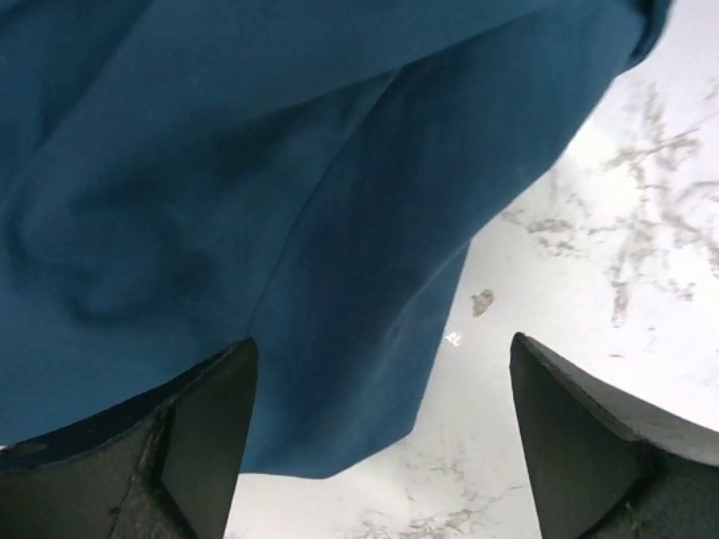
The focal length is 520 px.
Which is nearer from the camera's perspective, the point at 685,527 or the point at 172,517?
the point at 685,527

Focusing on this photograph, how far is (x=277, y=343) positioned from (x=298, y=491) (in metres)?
0.072

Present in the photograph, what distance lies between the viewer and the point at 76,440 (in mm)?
79

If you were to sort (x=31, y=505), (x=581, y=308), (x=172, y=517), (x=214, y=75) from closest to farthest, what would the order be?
(x=31, y=505), (x=172, y=517), (x=214, y=75), (x=581, y=308)

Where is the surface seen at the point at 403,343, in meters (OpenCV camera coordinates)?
(0.015, 0.026, 0.181)

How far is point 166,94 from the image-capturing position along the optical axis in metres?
0.144

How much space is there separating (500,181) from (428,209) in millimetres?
23

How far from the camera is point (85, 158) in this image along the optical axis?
150 millimetres

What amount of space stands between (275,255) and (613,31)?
124 mm

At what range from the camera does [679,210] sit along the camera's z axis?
18.2cm

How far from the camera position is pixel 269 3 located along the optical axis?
137 mm

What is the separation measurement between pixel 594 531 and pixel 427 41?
0.410 feet

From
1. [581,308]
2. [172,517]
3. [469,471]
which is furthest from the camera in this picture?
[469,471]

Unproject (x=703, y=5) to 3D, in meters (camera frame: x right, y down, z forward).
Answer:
(0.109, -0.084, 0.160)

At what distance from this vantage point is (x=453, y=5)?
13.9cm

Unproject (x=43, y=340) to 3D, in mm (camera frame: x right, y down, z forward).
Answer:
(-100, 23, 168)

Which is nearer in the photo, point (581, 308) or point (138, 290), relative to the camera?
point (138, 290)

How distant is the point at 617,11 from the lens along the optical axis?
5.85 inches

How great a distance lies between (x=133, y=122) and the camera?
0.481 ft

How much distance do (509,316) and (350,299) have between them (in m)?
0.063

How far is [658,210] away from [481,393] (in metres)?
0.094

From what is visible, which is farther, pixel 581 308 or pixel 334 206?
pixel 581 308

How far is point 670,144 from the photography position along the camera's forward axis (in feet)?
0.570
